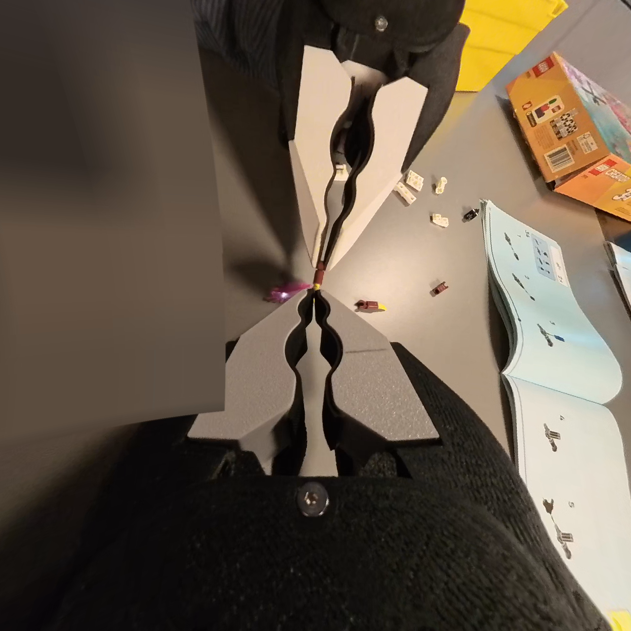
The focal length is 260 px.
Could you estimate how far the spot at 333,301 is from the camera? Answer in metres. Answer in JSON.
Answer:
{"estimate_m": 0.121}
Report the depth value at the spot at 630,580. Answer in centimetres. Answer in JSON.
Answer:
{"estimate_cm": 18.5}
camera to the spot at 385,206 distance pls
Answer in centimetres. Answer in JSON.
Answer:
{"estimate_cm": 22.6}
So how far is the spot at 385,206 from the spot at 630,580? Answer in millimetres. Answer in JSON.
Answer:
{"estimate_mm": 324}
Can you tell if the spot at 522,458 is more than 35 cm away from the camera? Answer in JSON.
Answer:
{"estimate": false}
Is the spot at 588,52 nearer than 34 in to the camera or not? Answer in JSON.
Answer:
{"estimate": false}
